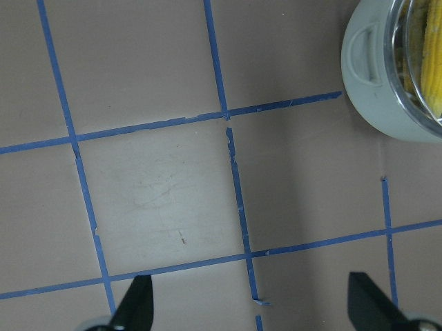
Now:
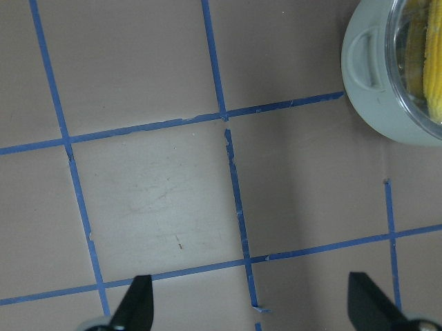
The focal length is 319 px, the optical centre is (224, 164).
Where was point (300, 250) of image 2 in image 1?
[300, 245]
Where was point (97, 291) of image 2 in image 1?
[102, 284]
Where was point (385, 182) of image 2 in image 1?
[382, 179]
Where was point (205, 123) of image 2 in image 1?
[207, 122]
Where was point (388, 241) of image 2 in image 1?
[385, 236]
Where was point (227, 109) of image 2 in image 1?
[228, 108]
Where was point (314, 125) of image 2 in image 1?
[313, 124]
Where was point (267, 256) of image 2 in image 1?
[267, 251]
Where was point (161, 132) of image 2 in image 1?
[164, 131]
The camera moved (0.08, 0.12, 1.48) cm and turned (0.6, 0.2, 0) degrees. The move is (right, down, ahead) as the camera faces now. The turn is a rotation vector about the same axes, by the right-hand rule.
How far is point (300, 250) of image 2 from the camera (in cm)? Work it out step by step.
Match in image 1: (300, 245)
Lens distortion: small
Without the rotation = (300, 245) rotated by (-0.6, -0.2, 0) degrees = (299, 248)
Disparity in y = 248 - 250 = -2 px, too small to triangulate
Depth ≈ 52.2 cm
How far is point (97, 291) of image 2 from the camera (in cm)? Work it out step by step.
Match in image 1: (102, 284)
Lens distortion: small
Without the rotation = (102, 284) rotated by (-0.6, -0.2, 0) degrees = (100, 288)
Disparity in x = 100 - 97 = 3 px, too small to triangulate
Depth ≈ 51.9 cm
